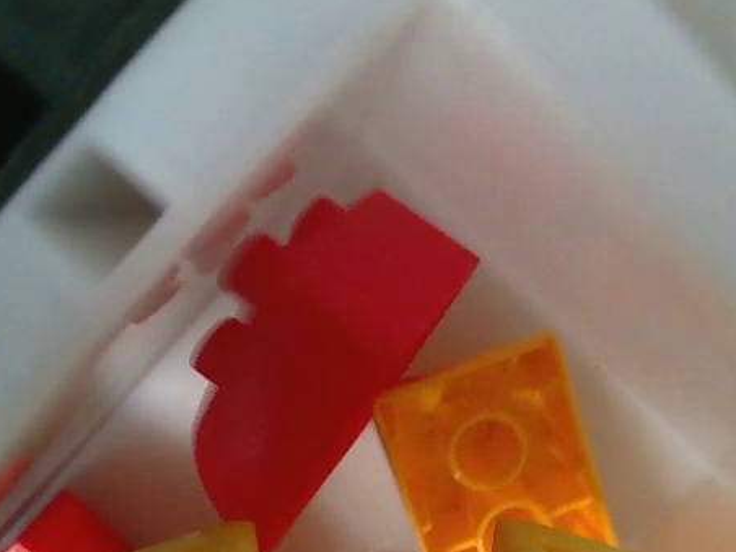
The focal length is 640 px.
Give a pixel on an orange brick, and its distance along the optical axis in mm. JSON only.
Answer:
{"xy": [503, 433], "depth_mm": 104}

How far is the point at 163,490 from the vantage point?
4.84 inches

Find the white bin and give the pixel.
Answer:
[342, 10]

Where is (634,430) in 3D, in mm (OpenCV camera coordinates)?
(53, 31, 126)

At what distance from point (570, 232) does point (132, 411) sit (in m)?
0.09

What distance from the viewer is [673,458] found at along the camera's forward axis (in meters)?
0.13

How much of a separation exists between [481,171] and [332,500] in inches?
2.72

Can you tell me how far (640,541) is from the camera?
0.423ft

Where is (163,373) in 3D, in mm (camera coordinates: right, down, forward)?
(-38, 18, 120)

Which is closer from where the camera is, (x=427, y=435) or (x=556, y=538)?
(x=556, y=538)

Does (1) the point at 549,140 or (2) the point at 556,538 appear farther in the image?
(1) the point at 549,140

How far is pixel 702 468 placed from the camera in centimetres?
12.8

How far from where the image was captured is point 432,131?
0.381 feet

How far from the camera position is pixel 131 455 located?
0.12m

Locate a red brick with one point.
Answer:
[326,336]

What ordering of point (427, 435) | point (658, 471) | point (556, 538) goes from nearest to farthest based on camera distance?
point (556, 538), point (427, 435), point (658, 471)

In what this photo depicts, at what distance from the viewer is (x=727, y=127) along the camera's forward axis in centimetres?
12.2

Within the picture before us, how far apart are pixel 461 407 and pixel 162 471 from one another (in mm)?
61

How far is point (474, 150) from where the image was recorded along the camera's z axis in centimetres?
11.7

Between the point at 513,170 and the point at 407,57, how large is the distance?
27 millimetres
